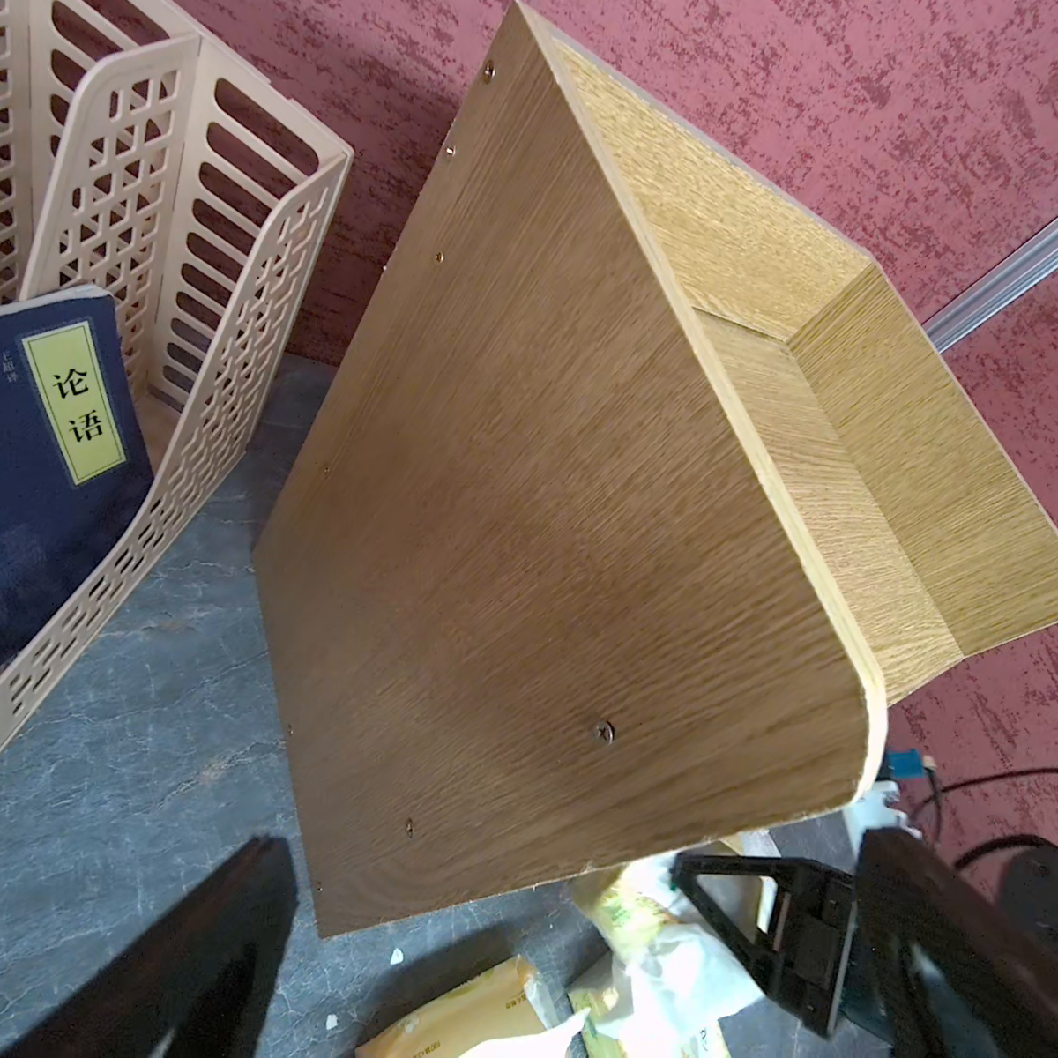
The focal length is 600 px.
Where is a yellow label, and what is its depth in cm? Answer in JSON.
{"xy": [57, 350], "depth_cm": 30.4}
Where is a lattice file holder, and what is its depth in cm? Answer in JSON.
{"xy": [134, 163], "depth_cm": 32.3}
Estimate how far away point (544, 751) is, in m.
0.212
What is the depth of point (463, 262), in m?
0.242
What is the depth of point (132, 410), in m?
0.357
